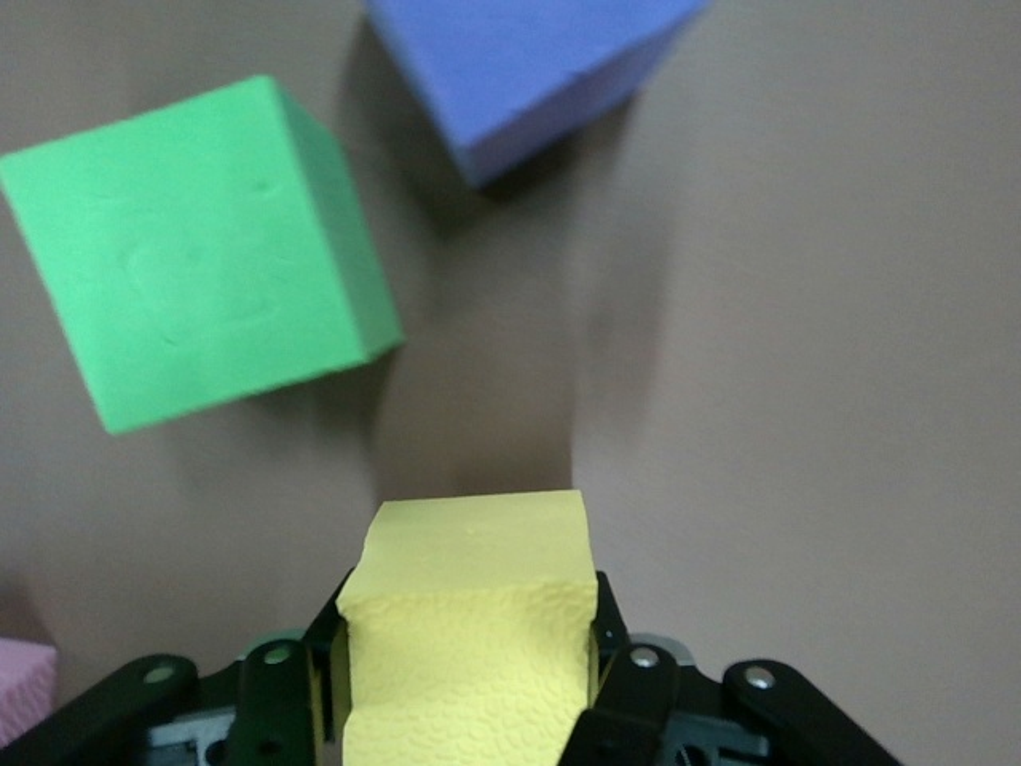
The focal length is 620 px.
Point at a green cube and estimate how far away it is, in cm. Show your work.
Pixel: (200, 252)
Endpoints: (155, 111), (244, 395)
Size in pixels = √((244 − 155)² + (395 − 111)²) = 298 px
Real size ≈ 6.1 cm
Distance from the camera = focal length × real size / size in pixels = 620 × 6.1 / 298 = 12.7 cm
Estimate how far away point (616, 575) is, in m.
0.209
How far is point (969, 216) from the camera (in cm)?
19.4
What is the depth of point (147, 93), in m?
0.178
